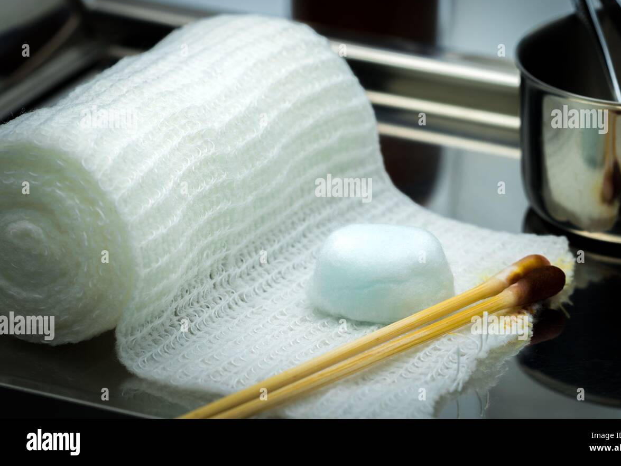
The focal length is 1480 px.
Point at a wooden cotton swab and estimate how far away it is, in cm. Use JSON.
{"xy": [377, 337], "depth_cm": 26.2}
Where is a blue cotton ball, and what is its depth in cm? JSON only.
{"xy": [379, 273], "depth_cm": 27.0}
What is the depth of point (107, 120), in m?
0.268
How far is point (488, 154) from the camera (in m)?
0.353
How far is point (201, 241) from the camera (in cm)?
27.7
